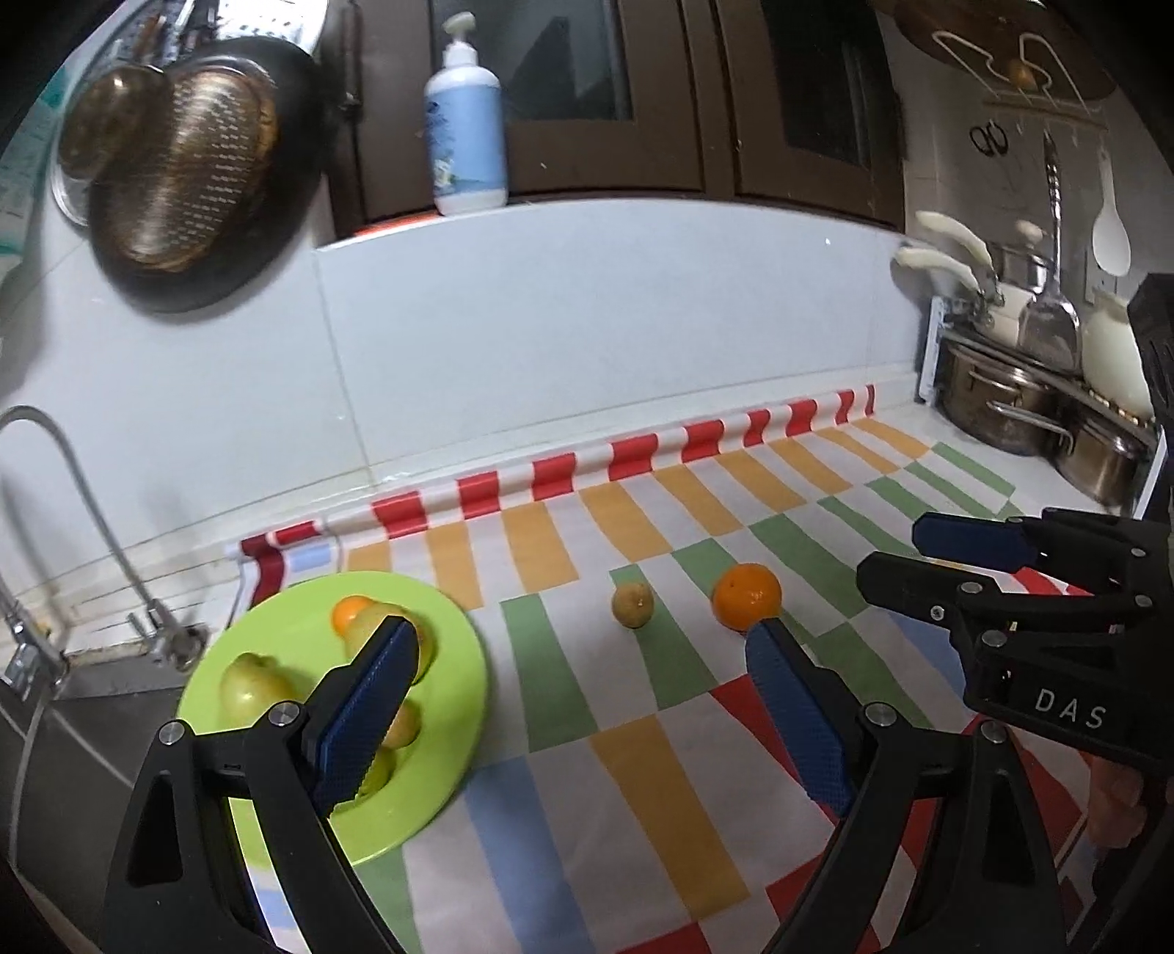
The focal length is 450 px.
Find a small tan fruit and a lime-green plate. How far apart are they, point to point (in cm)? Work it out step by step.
Small tan fruit: at (633, 601), depth ≈ 25.8 cm
Lime-green plate: at (291, 630), depth ≈ 26.2 cm
Difference in the image plane ≈ 23.8 cm
Depth difference = 26.2 - 25.8 = 0.4 cm
Distance = sqrt(difference in the image plane^2 + depth difference^2) = sqrt(23.8^2 + 0.4^2) = 23.8 cm
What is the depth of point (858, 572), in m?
0.134
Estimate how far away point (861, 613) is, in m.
0.246
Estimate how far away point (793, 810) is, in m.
0.154
